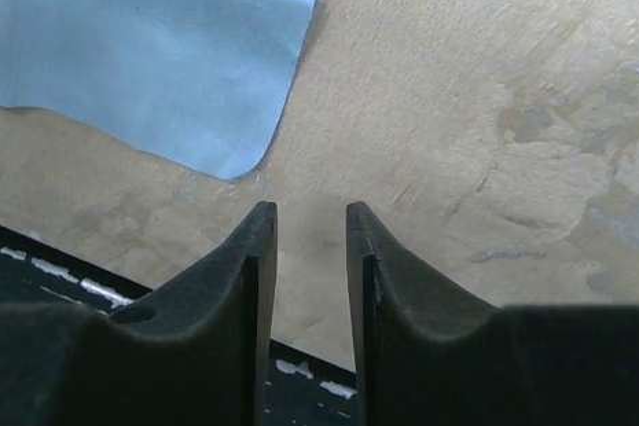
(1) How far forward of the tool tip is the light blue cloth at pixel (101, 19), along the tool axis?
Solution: Estimated 6.0 centimetres.
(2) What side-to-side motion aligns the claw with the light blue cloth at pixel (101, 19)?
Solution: Just about 6.7 centimetres left.
